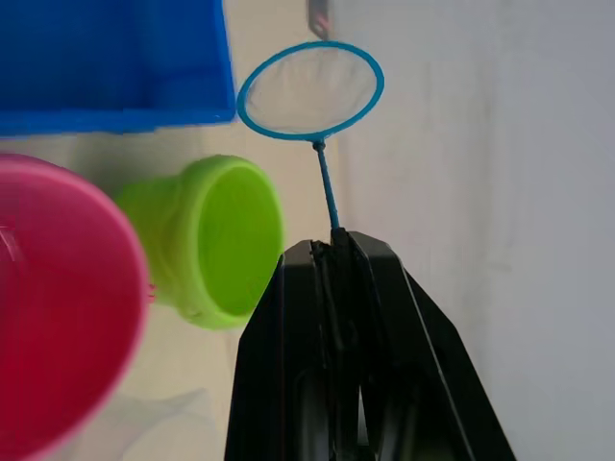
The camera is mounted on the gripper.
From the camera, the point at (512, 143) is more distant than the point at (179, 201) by 14.9 inches.
